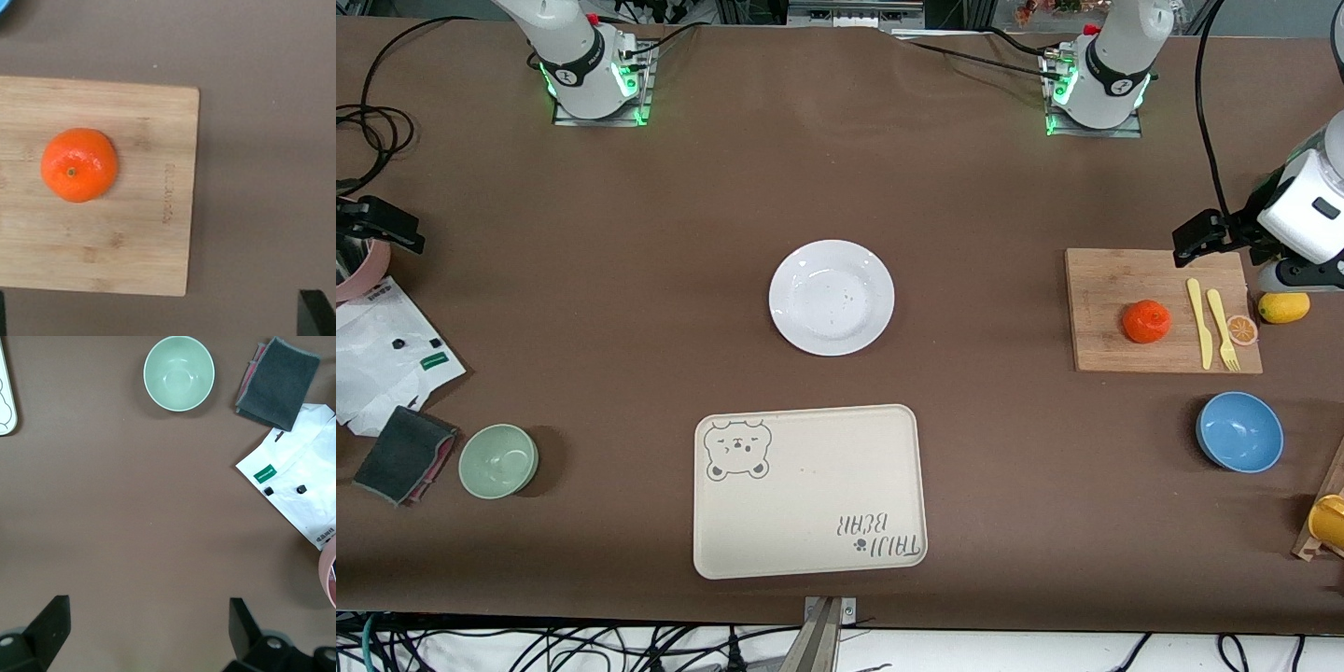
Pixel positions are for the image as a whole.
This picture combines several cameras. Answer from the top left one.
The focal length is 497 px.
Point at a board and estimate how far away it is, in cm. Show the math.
Pixel: (141, 225)
Endpoints: (37, 288), (50, 79)
Span in pixels = √((50 - 37)² + (288 - 79)²) = 209 px
Real span ≈ 23.9 cm
Depth = focal length × real span / span in pixels = 497 × 23.9 / 209 = 56.8 cm
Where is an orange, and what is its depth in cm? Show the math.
Pixel: (78, 164)
Endpoints: (41, 165), (118, 165)
Span in pixels = 118 - 41 = 77 px
Real span ≈ 7.5 cm
Depth = focal length × real span / span in pixels = 497 × 7.5 / 77 = 48.4 cm
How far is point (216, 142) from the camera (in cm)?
55.0
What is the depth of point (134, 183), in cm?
54.4
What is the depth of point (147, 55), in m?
0.54
